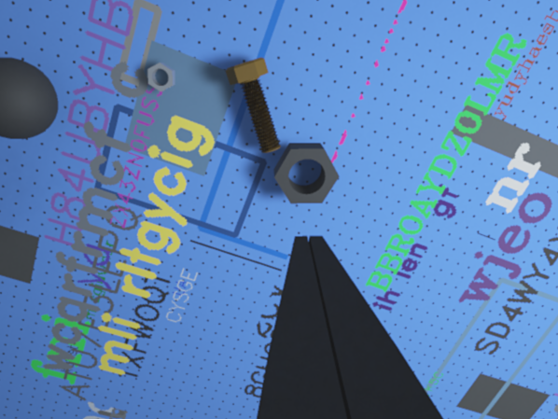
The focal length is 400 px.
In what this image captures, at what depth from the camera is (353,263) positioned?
26.6cm

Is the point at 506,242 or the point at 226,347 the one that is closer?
the point at 506,242

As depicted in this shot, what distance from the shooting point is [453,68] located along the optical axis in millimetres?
223

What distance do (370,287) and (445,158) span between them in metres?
0.098

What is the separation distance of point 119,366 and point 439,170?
10.22 inches

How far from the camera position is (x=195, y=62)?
216 millimetres

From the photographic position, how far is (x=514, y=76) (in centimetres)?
22.6

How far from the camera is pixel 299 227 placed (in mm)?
254

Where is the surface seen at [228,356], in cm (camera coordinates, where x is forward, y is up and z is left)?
(29.0, -10.8, 3.7)

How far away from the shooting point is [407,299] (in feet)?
0.911

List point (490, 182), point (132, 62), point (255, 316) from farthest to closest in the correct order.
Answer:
point (255, 316) → point (490, 182) → point (132, 62)

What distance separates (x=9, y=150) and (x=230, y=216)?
13.2cm

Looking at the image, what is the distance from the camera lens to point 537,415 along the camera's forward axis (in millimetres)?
324

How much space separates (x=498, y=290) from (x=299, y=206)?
0.510 ft

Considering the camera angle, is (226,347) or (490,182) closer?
(490,182)

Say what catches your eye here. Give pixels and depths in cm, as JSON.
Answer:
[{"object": "bolt", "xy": [256, 101], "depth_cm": 21.2}, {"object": "ball", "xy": [15, 98], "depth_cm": 18.5}, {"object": "nut", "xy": [313, 188], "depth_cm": 23.4}]

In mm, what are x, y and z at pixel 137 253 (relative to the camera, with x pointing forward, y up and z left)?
(257, -28, 92)

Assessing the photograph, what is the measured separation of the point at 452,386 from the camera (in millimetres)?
309
